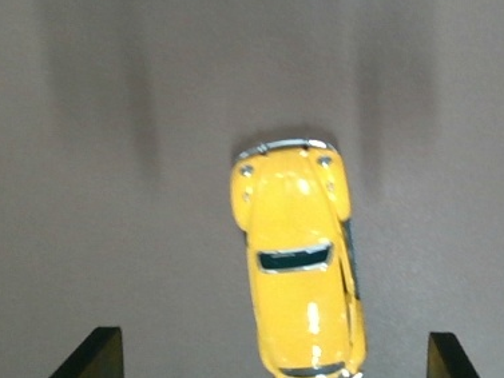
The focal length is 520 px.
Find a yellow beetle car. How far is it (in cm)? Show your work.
Position in the image: (292, 206)
Endpoints: (249, 274), (352, 259)
Apparent size = sqrt((352 - 249)^2 + (274 - 259)^2) = 104 px
Real size ≈ 4.2 cm
Depth = focal length * real size / apparent size = 520 * 4.2 / 104 = 21.0 cm
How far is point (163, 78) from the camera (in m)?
0.216
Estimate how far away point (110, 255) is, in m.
0.233
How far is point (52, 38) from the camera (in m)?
0.213
